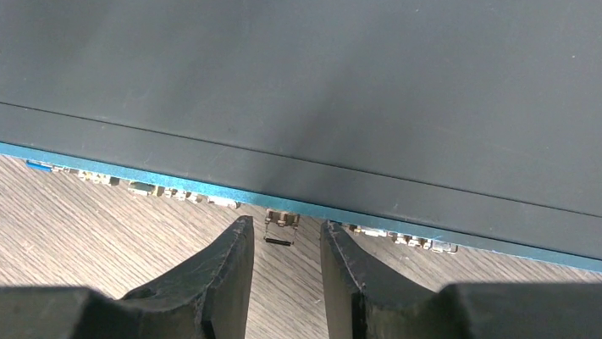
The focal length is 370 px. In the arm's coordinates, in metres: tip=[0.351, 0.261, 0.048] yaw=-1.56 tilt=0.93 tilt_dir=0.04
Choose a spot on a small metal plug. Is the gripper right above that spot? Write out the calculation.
Small metal plug: pixel (281, 222)
Spot straight below the gripper: (285, 227)
Error right in the image ≈ -0.001 m
Error up in the image ≈ 0.002 m
Image right, in the arm's axes = (cos(yaw), sin(yaw)) = (cos(-1.56), sin(-1.56)) = (0.011, -1.000)
Image up, in the arm's axes = (-sin(yaw), cos(yaw)) = (1.000, 0.011)
Move = error right × image right + error up × image up = -0.001 × (0.011, -1.000) + 0.002 × (1.000, 0.011) = (0.002, 0.001) m
Target = tip + move = (0.351, 0.261) + (0.002, 0.001) = (0.353, 0.262) m
Distance to move = √(0.002² + 0.001²) = 0.002 m
Lined up (within 0.02 m)? 0.002 < 0.02, so yes
